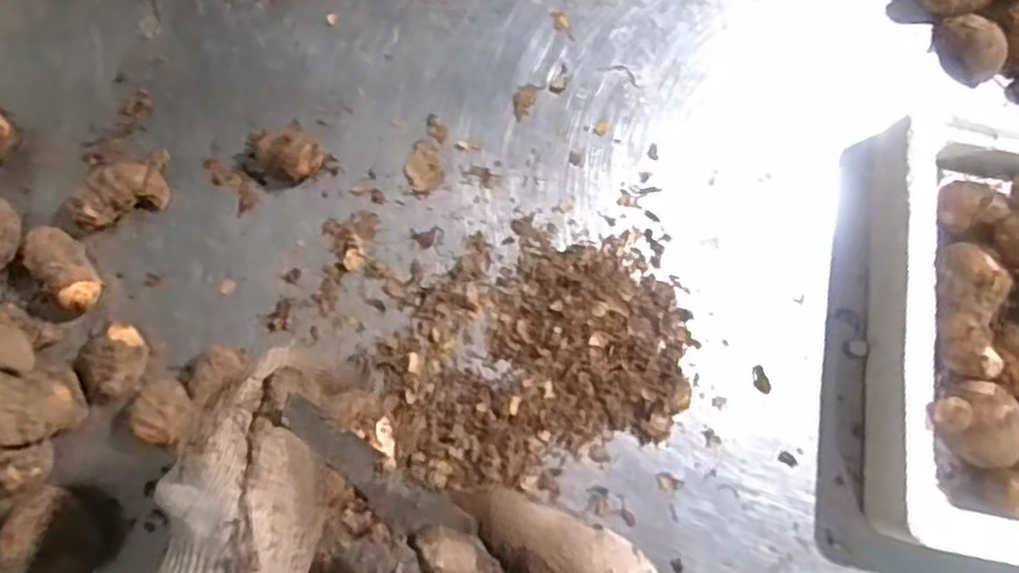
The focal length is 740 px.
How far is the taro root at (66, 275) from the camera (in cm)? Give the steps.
Edge pixels: (32, 228), (91, 308)
Real span: about 7.2 cm
Span in the image = sqrt((91 - 32)^2 + (308 - 228)^2) = 99 px
Depth = focal length * real span / span in the image = 740 * 7.2 / 99 = 53.8 cm
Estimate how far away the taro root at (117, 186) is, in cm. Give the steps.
Edge pixels: (65, 202), (169, 201)
Real span: about 7.7 cm
Span in the image = sqrt((169 - 65)^2 + (202 - 201)^2) = 104 px
Depth = focal length * real span / span in the image = 740 * 7.7 / 104 = 54.8 cm
